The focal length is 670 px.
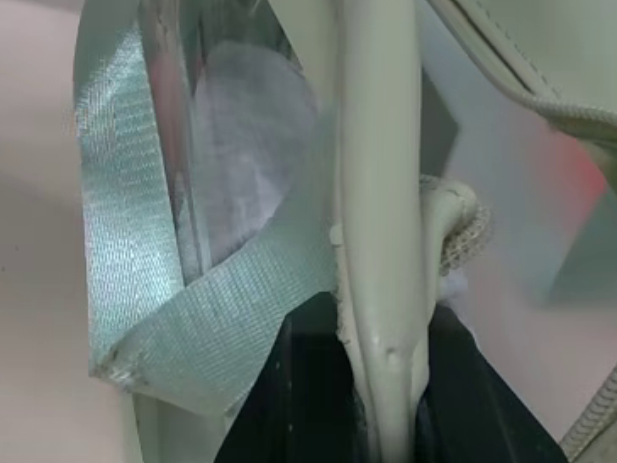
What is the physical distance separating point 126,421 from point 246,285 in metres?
0.097

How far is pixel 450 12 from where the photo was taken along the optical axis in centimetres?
12.7

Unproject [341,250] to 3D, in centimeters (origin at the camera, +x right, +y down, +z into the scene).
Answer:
(0.4, 0.2, 7.8)

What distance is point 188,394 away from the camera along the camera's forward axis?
121 millimetres

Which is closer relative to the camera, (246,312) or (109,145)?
(246,312)

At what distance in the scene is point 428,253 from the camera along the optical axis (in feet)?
0.258

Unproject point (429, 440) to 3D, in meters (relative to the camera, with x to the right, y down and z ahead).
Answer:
(0.012, 0.020, 0.063)

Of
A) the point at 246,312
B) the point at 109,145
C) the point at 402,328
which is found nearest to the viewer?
the point at 402,328

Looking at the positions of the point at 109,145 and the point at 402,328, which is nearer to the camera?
the point at 402,328

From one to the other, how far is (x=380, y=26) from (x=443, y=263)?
0.033 m

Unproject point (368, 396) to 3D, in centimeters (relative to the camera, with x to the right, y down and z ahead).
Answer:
(0.6, 1.7, 6.8)

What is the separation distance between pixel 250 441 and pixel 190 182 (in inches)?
4.82

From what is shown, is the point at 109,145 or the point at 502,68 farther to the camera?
the point at 109,145

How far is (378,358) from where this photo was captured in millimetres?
68

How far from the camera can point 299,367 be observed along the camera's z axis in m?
0.068

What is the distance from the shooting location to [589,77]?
106 mm

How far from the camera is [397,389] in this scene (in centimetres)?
6.8

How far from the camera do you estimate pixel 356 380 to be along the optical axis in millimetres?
68

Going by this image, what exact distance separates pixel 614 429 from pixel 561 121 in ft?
0.141

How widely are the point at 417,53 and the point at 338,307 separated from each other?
0.119 feet

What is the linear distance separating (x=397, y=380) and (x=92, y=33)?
0.142 m

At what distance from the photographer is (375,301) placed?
0.234 ft

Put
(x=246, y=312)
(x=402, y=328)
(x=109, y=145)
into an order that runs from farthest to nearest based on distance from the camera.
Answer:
(x=109, y=145), (x=246, y=312), (x=402, y=328)
